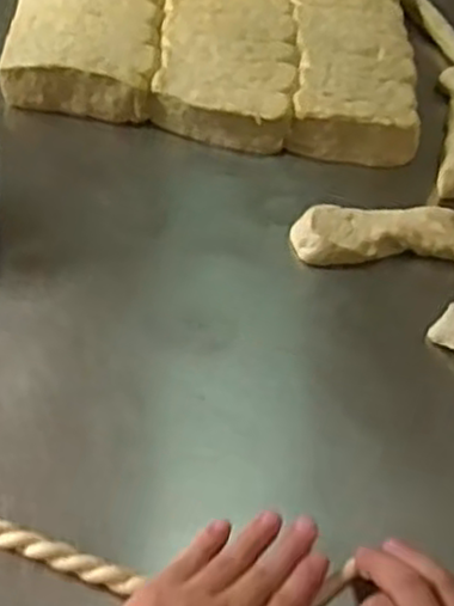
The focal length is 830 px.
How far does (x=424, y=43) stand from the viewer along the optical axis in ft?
2.846

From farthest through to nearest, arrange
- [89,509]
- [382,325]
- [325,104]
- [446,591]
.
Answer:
[325,104], [382,325], [89,509], [446,591]

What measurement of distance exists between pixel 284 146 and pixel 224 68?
3.32 inches

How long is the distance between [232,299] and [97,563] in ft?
0.808

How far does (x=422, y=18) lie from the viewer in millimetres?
873

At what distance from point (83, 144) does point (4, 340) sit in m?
0.215

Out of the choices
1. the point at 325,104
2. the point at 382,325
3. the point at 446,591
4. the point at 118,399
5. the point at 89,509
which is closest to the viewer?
the point at 446,591

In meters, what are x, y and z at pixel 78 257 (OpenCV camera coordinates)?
(-0.118, -0.035, 0.662)

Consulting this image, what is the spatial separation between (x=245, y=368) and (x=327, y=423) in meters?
0.074

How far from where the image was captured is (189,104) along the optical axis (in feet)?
2.408

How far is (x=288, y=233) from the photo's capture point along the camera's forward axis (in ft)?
2.268

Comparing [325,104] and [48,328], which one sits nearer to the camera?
[48,328]

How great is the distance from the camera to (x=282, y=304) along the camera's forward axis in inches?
26.00

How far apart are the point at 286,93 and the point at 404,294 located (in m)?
0.203

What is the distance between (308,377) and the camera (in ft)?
2.062

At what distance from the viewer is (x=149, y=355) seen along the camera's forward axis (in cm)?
62.2

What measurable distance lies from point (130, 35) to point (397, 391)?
391mm

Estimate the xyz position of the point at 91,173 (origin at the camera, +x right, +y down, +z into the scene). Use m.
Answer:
(-0.115, -0.108, 0.717)

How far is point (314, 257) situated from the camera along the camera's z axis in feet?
2.223

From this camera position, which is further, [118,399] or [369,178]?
[369,178]

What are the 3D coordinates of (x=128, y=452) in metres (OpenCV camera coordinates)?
(-0.068, 0.103, 0.567)

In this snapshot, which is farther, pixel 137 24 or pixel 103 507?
pixel 137 24

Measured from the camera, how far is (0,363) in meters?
0.595
